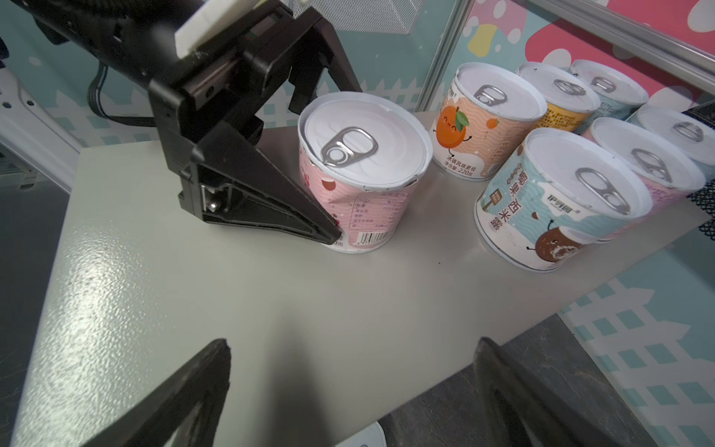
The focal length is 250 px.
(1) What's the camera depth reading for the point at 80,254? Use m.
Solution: 0.135 m
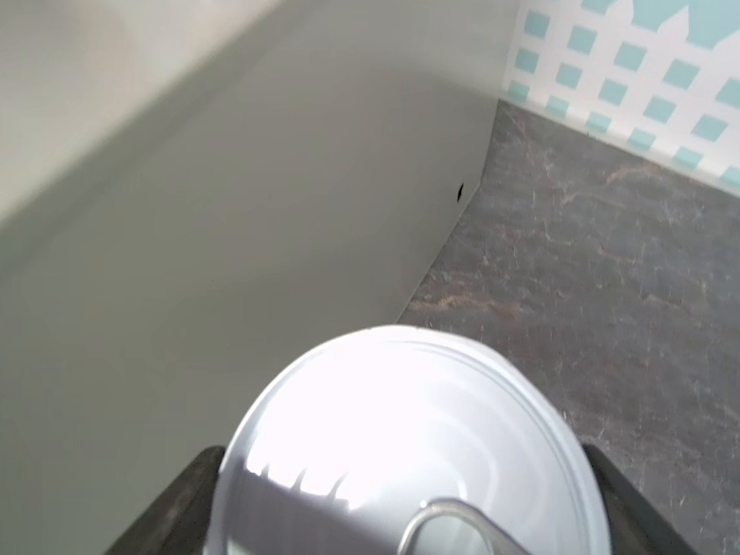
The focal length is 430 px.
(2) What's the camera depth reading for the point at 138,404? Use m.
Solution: 0.150 m
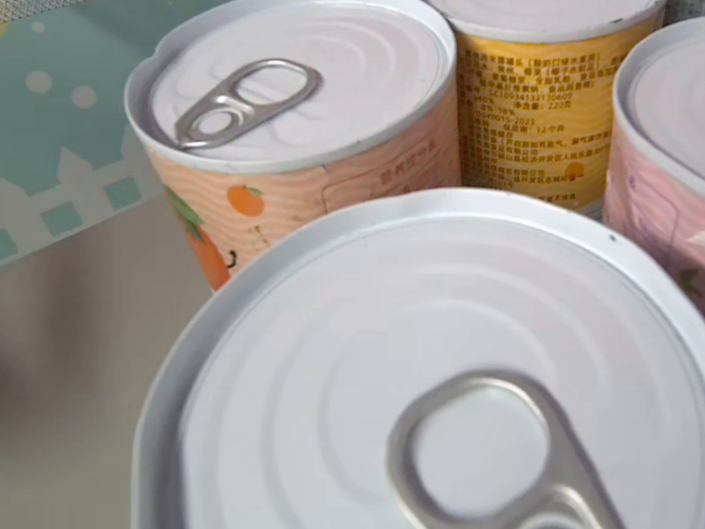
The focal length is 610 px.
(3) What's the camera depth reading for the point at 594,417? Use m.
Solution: 0.071 m
